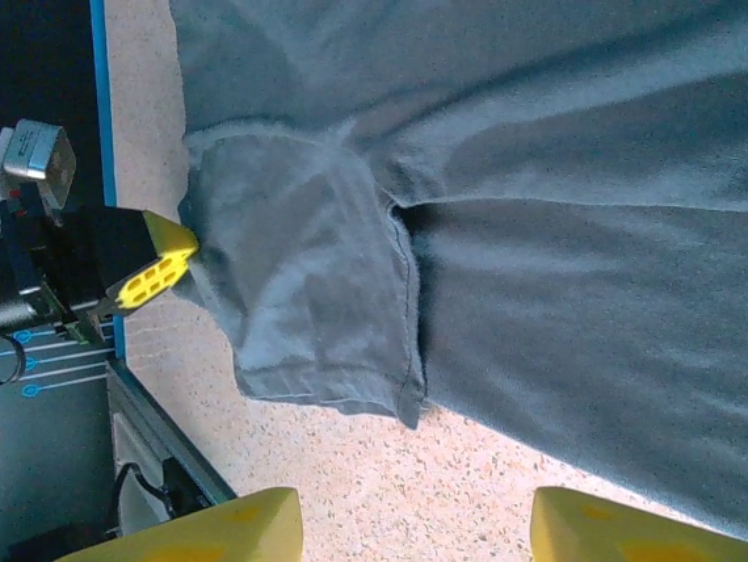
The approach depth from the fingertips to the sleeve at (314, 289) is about 0.207 m.
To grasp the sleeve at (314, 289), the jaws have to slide left.
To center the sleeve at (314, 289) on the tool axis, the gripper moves 0.056 m left and 0.044 m down.
